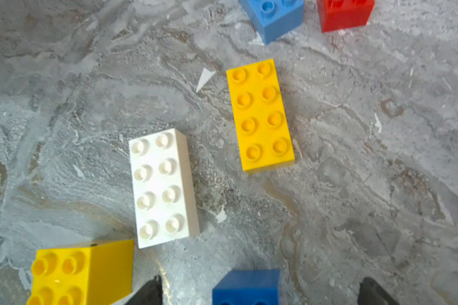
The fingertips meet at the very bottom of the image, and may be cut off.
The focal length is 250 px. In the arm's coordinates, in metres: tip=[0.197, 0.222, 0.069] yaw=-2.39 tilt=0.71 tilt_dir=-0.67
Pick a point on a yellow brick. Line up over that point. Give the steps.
Yellow brick: at (82, 275)
Where the gripper would land: (271, 276)
Offset right in the image ~ -0.098 m
Offset up in the image ~ -0.001 m
Image right, in the arm's axes = (cos(yaw), sin(yaw)) = (cos(-2.39), sin(-2.39)) = (-0.731, -0.683)
Image up, in the arm's axes = (-sin(yaw), cos(yaw)) = (0.683, -0.731)
Move = offset right * image right + offset up * image up = -0.098 * (-0.731, -0.683) + (-0.001) * (0.683, -0.731) = (0.071, 0.068) m
Goal = tip + move = (0.197, 0.222) + (0.071, 0.068) = (0.268, 0.290) m
Length of the move = sqrt(0.071**2 + 0.068**2) = 0.098 m
Lined up to begin with (within 0.02 m)? 0.098 >= 0.02, so no
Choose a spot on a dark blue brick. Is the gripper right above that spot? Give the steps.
Dark blue brick: at (245, 295)
Where the gripper would land: (271, 276)
Offset right in the image ~ -0.011 m
Offset up in the image ~ -0.006 m
Image right, in the arm's axes = (cos(yaw), sin(yaw)) = (cos(-2.39), sin(-2.39)) = (-0.731, -0.683)
Image up, in the arm's axes = (-sin(yaw), cos(yaw)) = (0.683, -0.731)
Move = offset right * image right + offset up * image up = -0.011 * (-0.731, -0.683) + (-0.006) * (0.683, -0.731) = (0.004, 0.012) m
Goal = tip + move = (0.197, 0.222) + (0.004, 0.012) = (0.201, 0.234) m
Length of the move = sqrt(0.004**2 + 0.012**2) = 0.013 m
Lined up (within 0.02 m)? 0.013 < 0.02, so yes
